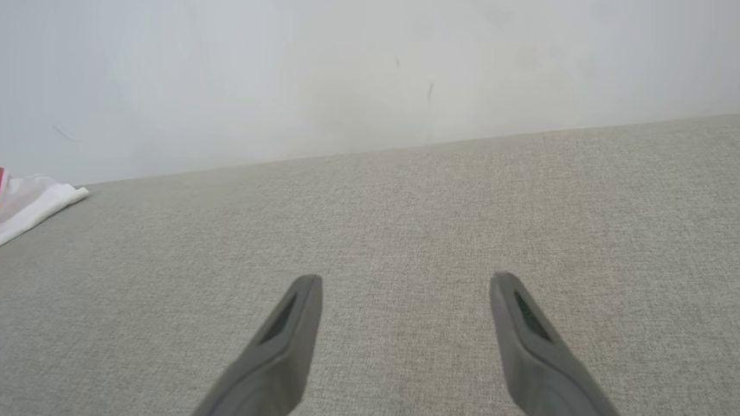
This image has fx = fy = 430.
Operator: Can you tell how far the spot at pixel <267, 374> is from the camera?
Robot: 78 mm
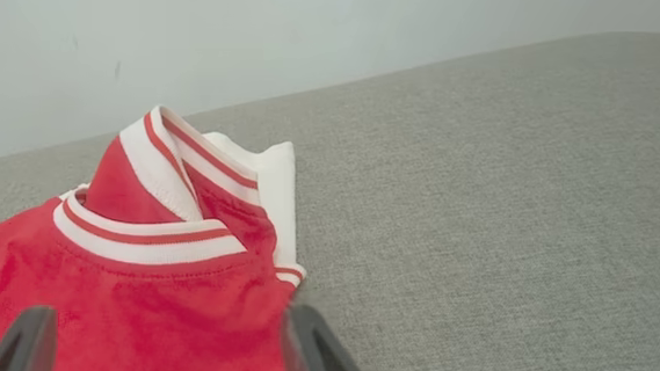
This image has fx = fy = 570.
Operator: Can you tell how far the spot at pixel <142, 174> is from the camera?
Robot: 224 mm
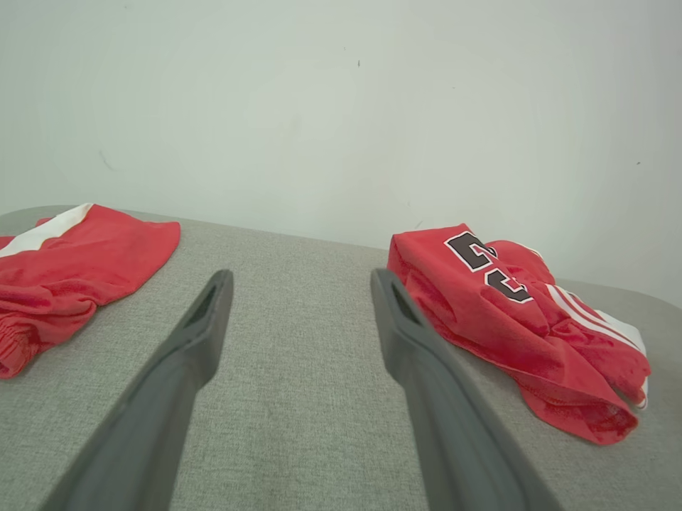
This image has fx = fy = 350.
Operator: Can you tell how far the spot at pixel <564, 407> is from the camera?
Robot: 264 mm
